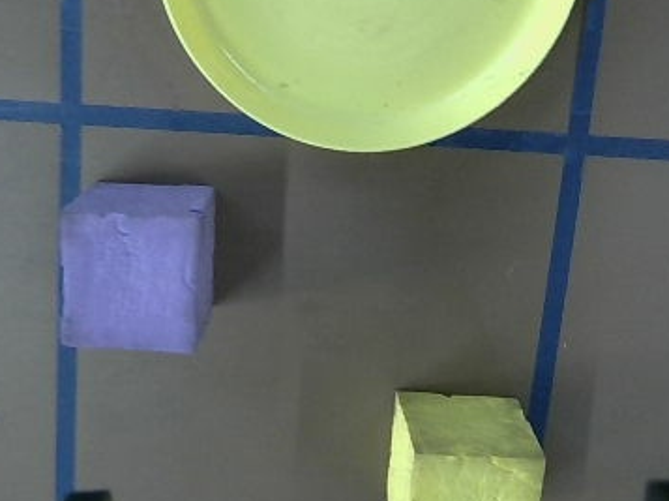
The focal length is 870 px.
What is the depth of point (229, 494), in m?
0.447
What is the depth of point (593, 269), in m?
0.420
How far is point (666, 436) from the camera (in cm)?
43.9
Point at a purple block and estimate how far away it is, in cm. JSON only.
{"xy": [139, 242], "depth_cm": 35.7}
